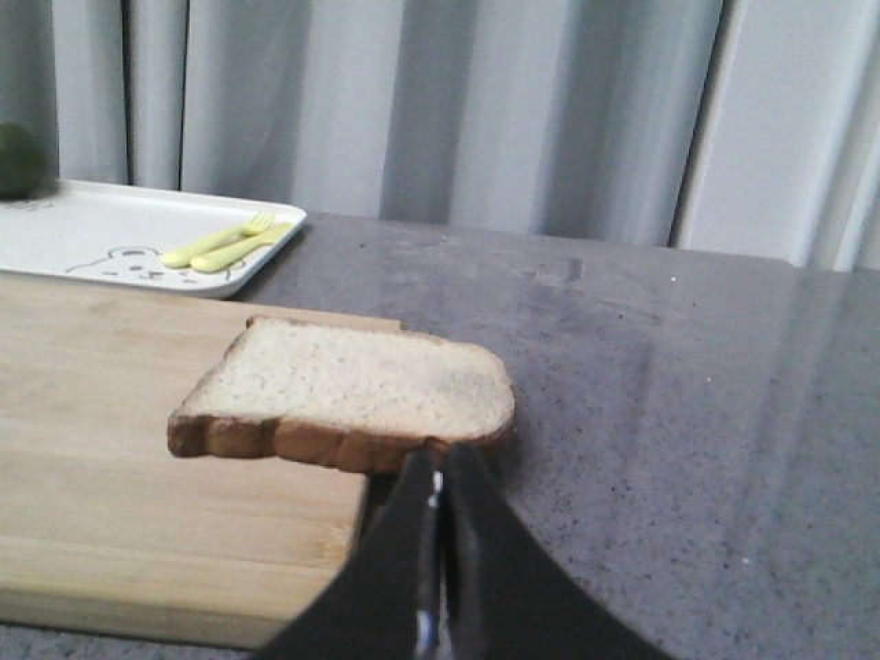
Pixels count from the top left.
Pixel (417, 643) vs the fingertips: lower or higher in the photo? lower
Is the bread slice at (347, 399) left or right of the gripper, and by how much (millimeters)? left: 42 millimeters
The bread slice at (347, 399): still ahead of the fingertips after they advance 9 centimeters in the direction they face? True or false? true
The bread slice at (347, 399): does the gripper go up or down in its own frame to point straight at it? down
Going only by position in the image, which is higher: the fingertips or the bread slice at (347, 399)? the bread slice at (347, 399)
